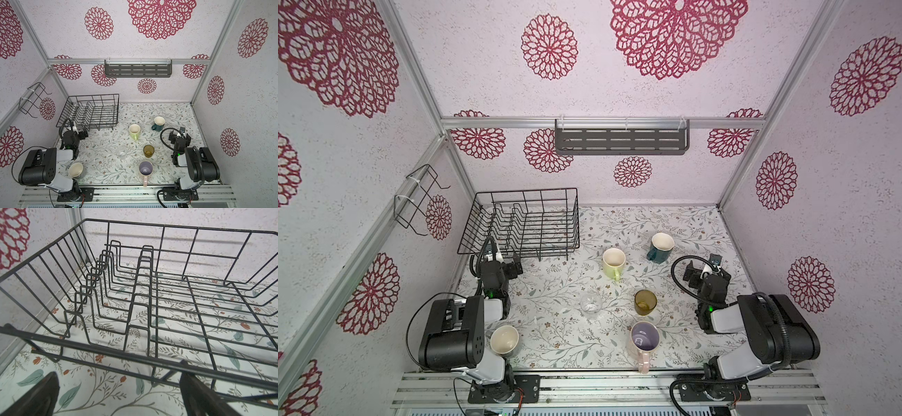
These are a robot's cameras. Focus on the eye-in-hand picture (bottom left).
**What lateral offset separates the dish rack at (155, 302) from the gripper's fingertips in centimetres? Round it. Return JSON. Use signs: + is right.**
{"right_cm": 8}

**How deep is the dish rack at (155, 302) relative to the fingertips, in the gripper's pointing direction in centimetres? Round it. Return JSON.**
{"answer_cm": 21}

